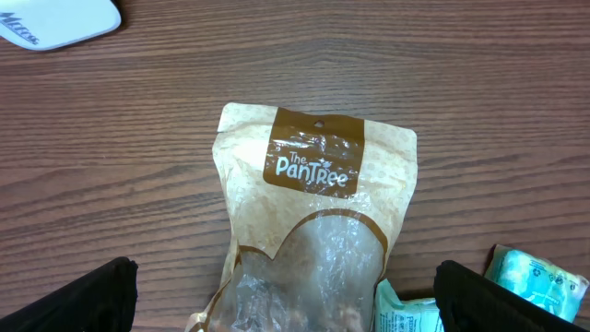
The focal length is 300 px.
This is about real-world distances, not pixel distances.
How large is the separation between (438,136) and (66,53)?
1.045 feet

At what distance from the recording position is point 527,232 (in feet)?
0.75

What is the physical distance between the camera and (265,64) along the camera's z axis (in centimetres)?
24.6

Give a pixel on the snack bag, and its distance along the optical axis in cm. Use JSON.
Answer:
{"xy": [318, 212], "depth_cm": 21.5}

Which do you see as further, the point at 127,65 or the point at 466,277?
the point at 127,65

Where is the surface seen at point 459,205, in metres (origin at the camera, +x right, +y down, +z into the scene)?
(0.130, 0.031, 0.231)

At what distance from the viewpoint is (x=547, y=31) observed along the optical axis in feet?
0.78

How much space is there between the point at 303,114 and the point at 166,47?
0.13m

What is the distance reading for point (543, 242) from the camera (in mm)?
226

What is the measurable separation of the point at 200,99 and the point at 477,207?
0.24 metres

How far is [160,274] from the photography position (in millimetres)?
238

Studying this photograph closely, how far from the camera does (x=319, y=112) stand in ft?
0.79

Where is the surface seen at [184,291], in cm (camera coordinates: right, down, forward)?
(-8.5, 10.1, 23.6)

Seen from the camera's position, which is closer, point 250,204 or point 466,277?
point 466,277

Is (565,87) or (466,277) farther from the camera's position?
(565,87)

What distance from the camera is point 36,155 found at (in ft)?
0.82

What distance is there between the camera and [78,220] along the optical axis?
244 millimetres

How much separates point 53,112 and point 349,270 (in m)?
0.27
